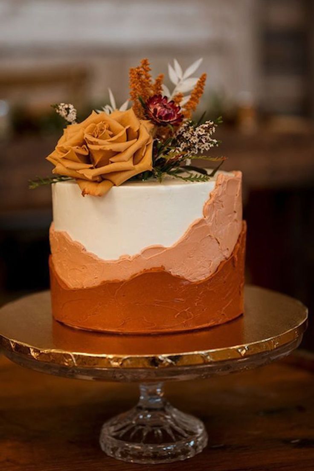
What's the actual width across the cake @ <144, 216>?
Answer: Width-wise, the cake @ <144, 216> comes in at 152 mm.
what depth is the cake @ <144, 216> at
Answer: The estimated depth of the cake @ <144, 216> from the camera is 925 mm.
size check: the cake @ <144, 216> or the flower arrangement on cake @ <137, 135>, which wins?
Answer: Physically, out of the flower arrangement on cake @ <137, 135> and the cake @ <144, 216>, the larger is the cake.
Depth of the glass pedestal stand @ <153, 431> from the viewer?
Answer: The camera depth at the glass pedestal stand @ <153, 431> is 989 mm.
